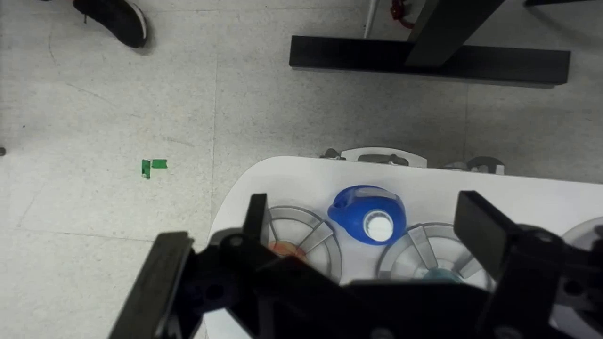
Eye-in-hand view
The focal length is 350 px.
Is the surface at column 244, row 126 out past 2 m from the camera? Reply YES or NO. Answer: NO.
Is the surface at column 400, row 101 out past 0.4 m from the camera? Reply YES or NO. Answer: YES.
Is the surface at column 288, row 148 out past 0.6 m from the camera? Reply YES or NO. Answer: YES.
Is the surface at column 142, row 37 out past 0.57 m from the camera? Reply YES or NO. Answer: YES.
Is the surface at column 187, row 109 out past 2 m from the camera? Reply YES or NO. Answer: NO.
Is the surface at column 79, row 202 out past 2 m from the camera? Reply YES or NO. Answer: NO.
